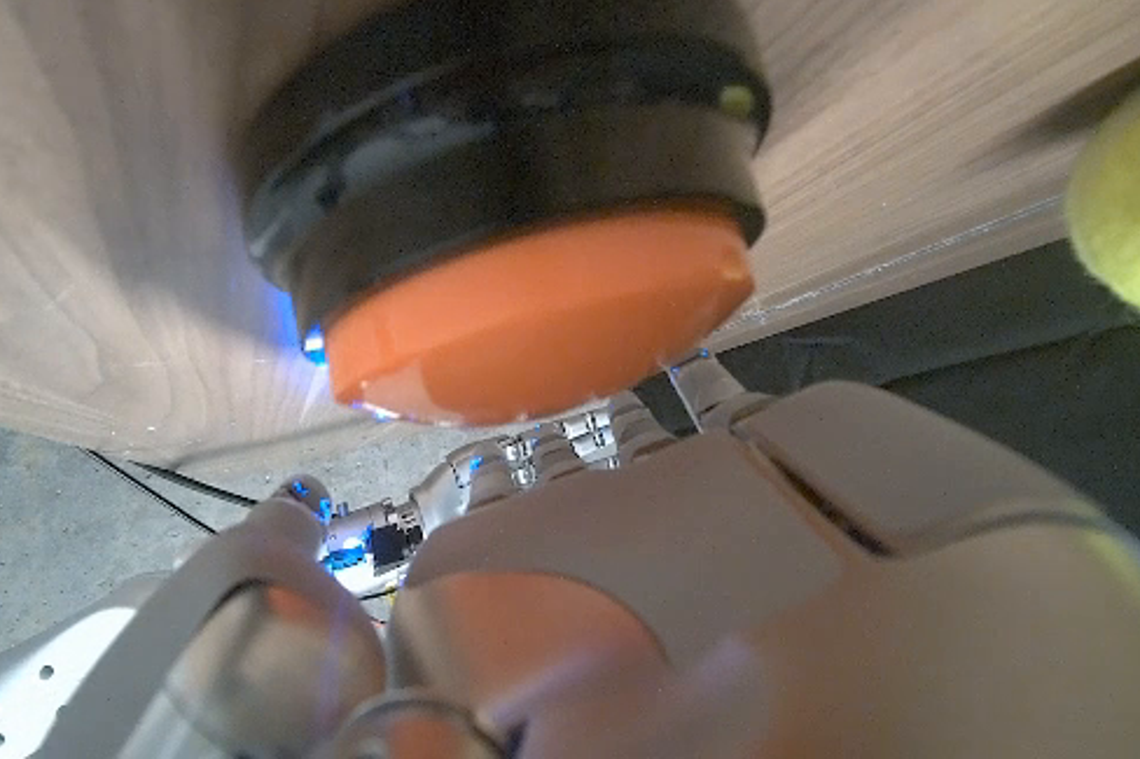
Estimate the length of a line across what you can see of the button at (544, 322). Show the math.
Real size ≈ 6.0 cm
Endpoints: (332, 393), (746, 255)
Size in pixels = √((746 − 332)² + (393 − 255)²) = 436 px
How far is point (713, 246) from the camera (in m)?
0.07
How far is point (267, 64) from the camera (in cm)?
6.1
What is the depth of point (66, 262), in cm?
9.1
